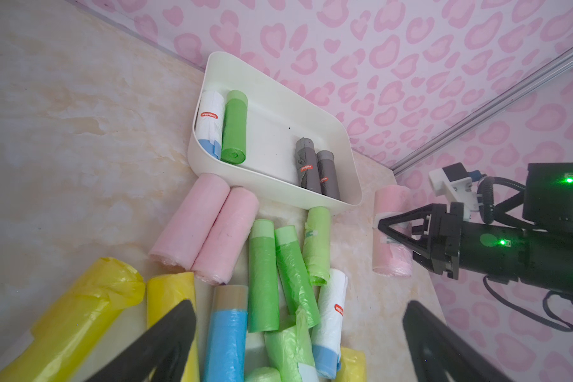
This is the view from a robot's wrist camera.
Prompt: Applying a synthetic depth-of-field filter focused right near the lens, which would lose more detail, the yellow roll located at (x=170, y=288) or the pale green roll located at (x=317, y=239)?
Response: The pale green roll.

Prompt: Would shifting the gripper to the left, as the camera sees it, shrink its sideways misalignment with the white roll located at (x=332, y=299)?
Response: No.

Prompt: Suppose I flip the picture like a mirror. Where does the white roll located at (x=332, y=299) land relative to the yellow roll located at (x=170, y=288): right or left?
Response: Left.

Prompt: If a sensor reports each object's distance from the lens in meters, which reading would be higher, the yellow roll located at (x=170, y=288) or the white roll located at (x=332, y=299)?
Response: The white roll.

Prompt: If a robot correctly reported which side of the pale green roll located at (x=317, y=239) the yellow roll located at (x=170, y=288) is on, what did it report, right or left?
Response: Left.

